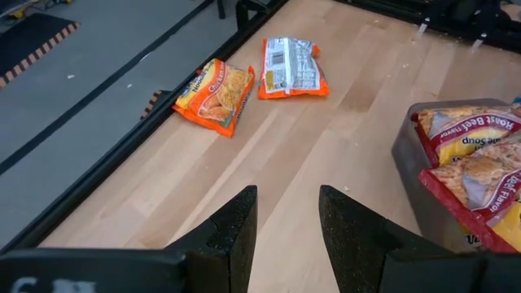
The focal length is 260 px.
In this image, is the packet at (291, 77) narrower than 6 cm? No.
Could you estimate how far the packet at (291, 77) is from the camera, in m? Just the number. 0.466
